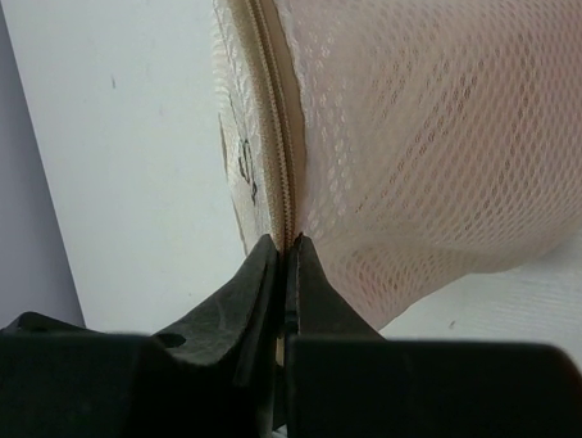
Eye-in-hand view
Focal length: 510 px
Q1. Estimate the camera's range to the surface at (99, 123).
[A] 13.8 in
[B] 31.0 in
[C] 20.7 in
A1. [C] 20.7 in

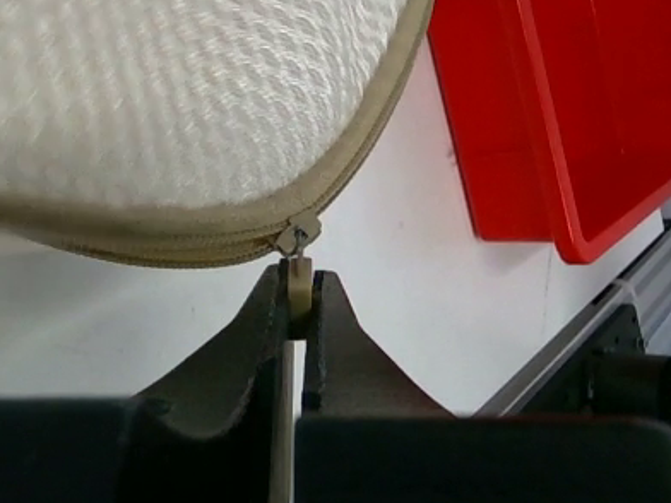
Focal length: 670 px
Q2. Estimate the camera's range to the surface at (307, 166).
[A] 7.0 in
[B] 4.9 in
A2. [B] 4.9 in

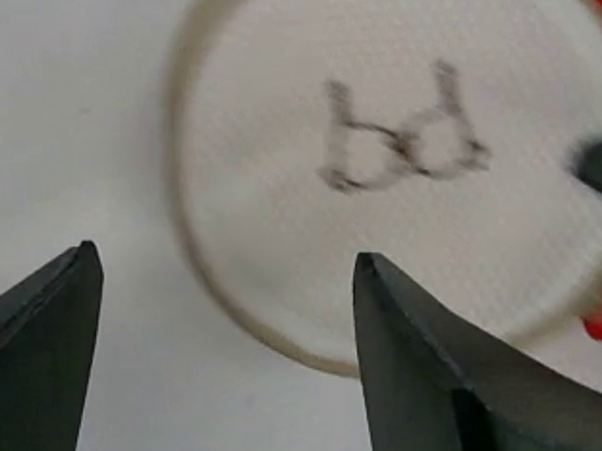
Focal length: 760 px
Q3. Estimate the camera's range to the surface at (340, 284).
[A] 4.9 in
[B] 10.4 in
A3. [B] 10.4 in

